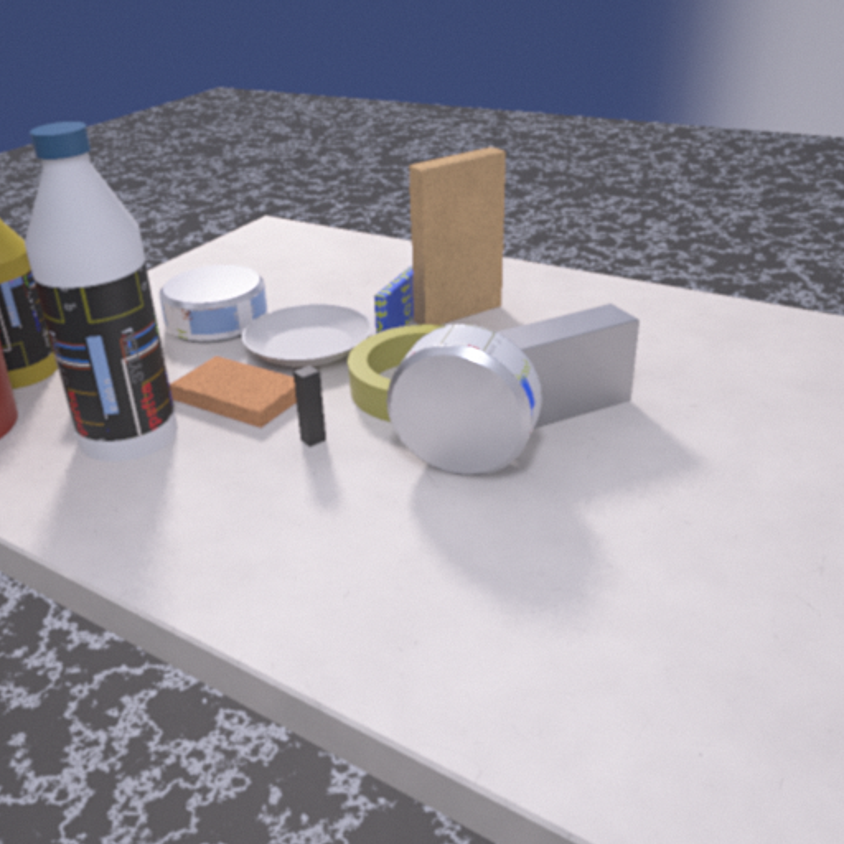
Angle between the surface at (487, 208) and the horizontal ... 90 deg
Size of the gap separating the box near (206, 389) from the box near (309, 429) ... 32 millimeters
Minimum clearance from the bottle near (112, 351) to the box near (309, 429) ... 85 millimeters
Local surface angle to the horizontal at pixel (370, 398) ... 90 deg
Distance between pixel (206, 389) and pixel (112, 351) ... 96 millimeters
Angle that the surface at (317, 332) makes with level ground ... 2 deg
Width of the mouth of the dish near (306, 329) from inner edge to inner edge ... 95 millimeters
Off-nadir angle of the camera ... 59 deg
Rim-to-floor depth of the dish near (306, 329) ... 13 millimeters
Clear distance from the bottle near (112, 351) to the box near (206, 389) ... 15 millimeters
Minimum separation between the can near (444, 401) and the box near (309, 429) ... 48 millimeters
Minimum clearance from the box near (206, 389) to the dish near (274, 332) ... 12 millimeters
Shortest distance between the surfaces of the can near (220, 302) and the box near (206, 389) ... 45 millimeters
